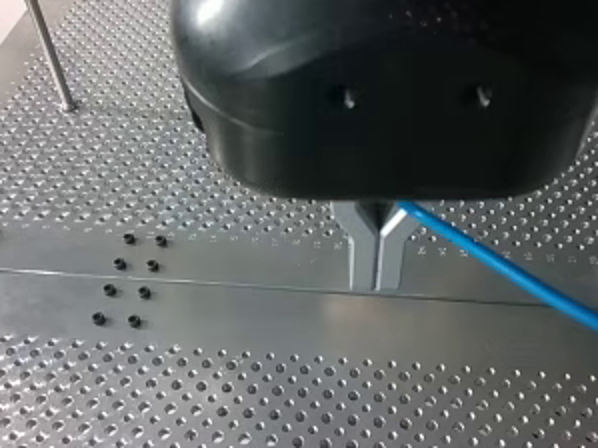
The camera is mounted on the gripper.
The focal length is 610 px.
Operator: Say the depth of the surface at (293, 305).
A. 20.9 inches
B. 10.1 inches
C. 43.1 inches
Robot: A. 20.9 inches
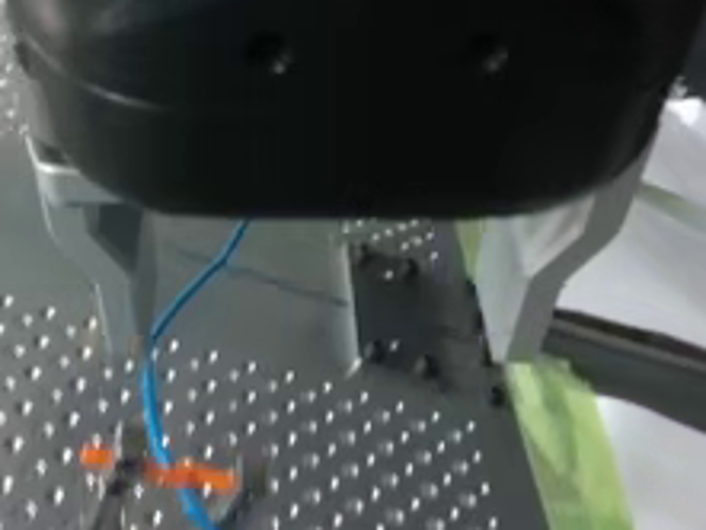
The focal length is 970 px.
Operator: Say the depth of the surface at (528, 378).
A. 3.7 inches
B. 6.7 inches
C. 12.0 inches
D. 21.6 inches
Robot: D. 21.6 inches
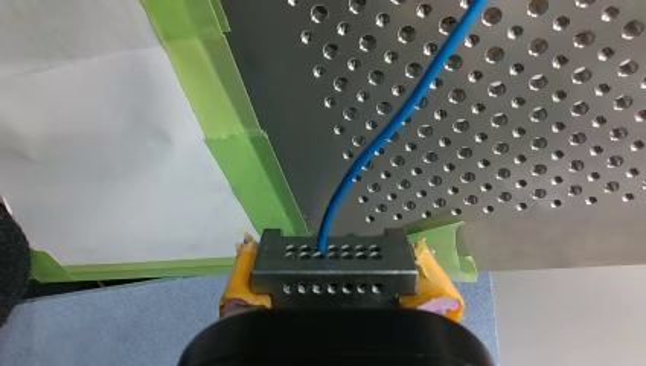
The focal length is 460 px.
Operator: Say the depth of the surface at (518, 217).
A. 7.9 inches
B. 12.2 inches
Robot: B. 12.2 inches
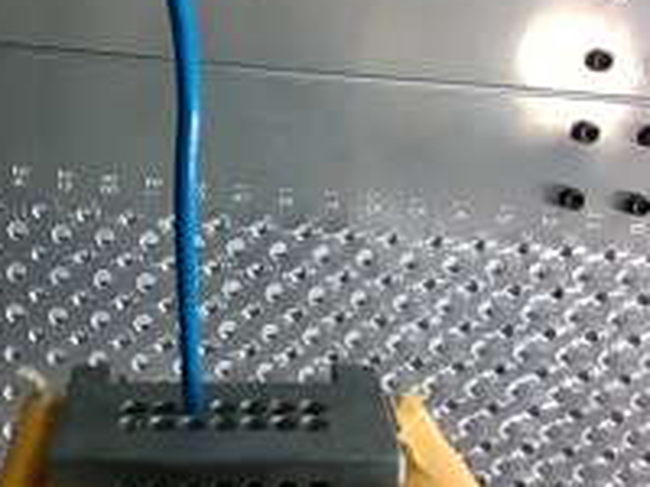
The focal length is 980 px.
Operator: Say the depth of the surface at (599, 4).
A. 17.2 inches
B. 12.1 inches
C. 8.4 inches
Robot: A. 17.2 inches
